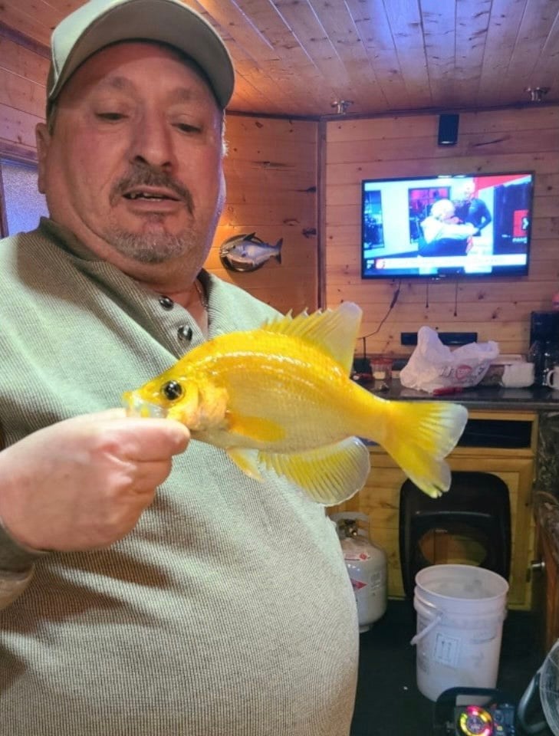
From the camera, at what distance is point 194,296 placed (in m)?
1.08

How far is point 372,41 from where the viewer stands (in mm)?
2570

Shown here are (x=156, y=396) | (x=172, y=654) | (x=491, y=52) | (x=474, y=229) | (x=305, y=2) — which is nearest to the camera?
(x=156, y=396)

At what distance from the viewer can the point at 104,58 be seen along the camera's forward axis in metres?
0.91

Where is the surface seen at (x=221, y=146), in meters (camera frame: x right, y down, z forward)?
(-0.10, -0.39, 1.03)

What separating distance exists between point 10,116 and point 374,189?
1972 mm

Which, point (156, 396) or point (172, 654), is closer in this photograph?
point (156, 396)

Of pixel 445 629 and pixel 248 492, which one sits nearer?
pixel 248 492

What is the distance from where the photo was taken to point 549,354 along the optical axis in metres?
3.27

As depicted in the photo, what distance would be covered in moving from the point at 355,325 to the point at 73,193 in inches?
22.3

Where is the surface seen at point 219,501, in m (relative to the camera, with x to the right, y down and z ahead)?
(-0.09, 0.19, 0.85)

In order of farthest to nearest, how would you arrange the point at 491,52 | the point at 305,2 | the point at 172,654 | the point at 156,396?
the point at 491,52, the point at 305,2, the point at 172,654, the point at 156,396

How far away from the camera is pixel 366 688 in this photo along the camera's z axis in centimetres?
246

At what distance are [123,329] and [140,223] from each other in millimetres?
167

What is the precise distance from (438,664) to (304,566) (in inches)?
69.4

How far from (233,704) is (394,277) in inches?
120

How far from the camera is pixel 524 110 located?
3.39 m

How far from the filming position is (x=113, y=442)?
1.73ft

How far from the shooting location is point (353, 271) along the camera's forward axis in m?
3.76

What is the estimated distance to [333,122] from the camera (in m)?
3.65

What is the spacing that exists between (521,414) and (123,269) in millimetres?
2323

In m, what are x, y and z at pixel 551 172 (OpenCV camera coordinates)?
(1.56, -1.12, 3.39)

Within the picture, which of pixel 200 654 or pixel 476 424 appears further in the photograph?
pixel 476 424
